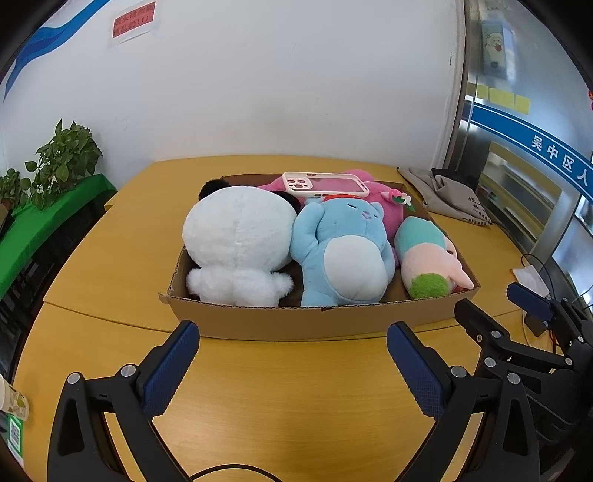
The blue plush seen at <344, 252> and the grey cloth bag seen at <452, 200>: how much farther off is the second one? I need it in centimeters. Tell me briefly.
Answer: Close to 32.4 cm.
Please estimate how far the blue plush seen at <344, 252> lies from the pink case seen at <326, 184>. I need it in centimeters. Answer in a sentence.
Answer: It's about 16.7 cm.
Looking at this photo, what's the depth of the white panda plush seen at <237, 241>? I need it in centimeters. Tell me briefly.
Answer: Approximately 25.3 cm.
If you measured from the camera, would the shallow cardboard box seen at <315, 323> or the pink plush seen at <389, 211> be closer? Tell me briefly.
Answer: Looks like the shallow cardboard box.
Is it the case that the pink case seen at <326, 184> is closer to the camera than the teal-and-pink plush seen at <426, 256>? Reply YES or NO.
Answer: NO
